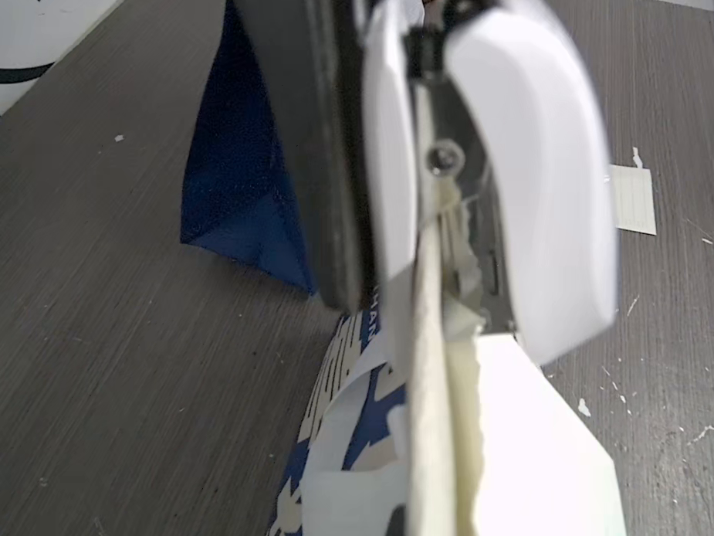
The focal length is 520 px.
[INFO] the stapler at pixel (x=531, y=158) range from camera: 0.069 metres
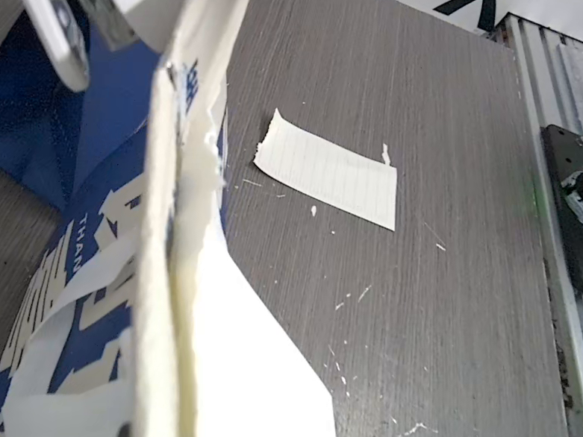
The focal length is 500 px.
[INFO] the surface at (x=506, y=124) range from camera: 0.637 metres
